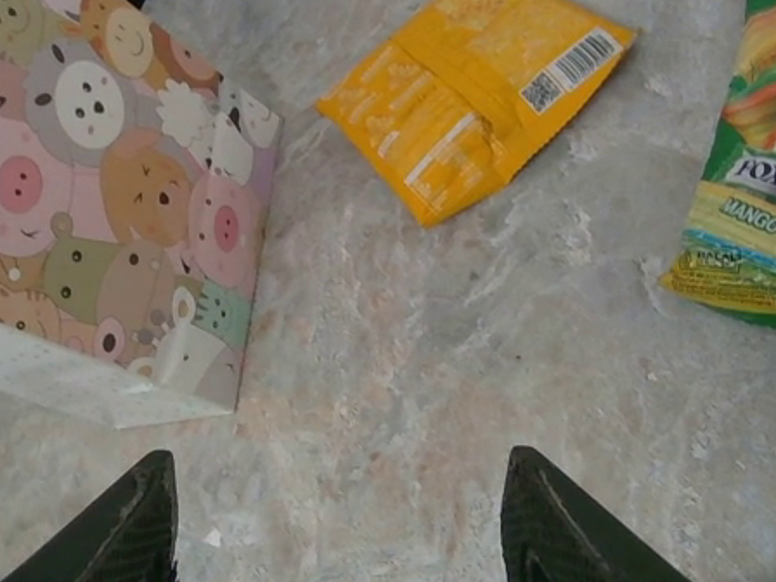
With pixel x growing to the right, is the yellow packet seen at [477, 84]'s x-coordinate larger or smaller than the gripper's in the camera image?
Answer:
larger
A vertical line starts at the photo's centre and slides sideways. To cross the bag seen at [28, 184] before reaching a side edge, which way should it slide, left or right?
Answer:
left
